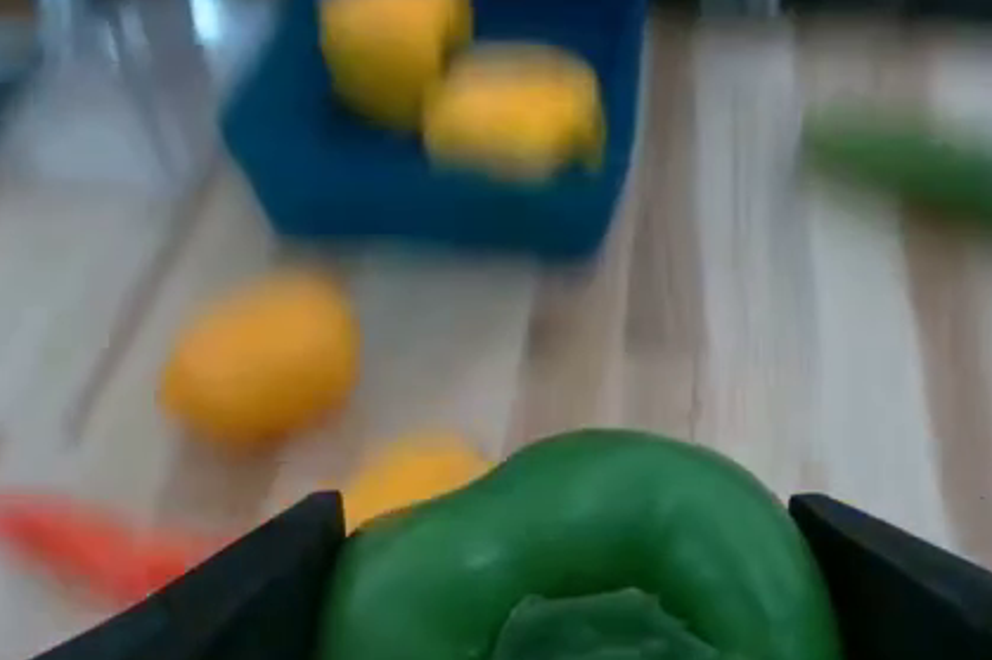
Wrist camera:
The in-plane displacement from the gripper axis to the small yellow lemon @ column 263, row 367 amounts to 10cm left and 3cm down.
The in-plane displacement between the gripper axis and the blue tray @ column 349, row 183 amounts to 8cm left and 3cm up.
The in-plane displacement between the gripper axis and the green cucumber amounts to 22cm right and 3cm up.
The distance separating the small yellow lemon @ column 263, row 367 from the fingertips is 21cm.
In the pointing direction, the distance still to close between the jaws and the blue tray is 26cm.
